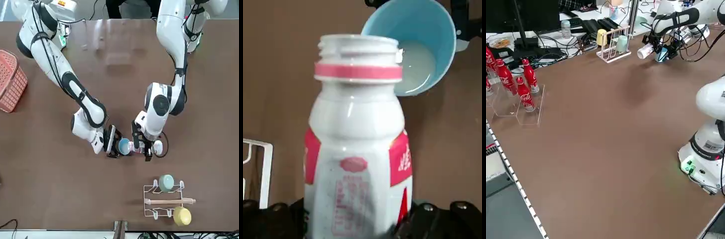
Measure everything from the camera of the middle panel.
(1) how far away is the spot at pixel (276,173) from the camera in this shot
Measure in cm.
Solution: Around 27.5 cm.
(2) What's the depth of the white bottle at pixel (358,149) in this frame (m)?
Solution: That's 0.076 m.
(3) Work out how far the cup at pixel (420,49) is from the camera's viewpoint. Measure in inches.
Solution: About 8.3 in from the camera.
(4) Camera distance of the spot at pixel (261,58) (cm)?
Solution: Maybe 27.5 cm.
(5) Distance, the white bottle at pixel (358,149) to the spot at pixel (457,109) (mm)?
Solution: About 181 mm, straight-line.
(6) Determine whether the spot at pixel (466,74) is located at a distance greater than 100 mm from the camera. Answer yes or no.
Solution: Yes.
